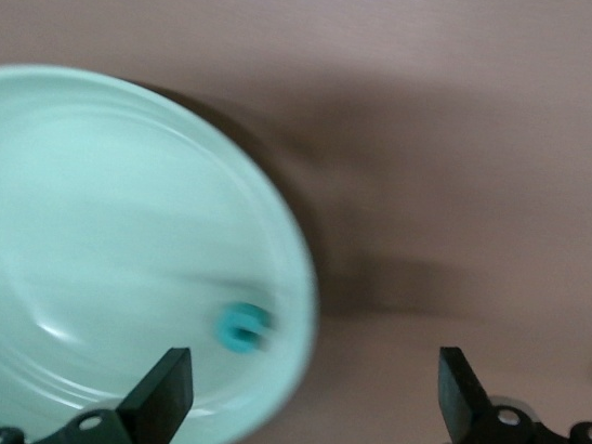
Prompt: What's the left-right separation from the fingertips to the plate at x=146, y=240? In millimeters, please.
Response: Roughly 83 millimetres left.

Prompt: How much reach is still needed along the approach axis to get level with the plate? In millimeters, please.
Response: Something like 37 millimetres.

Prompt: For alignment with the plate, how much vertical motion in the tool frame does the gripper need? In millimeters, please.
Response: 38 millimetres up in the tool frame.

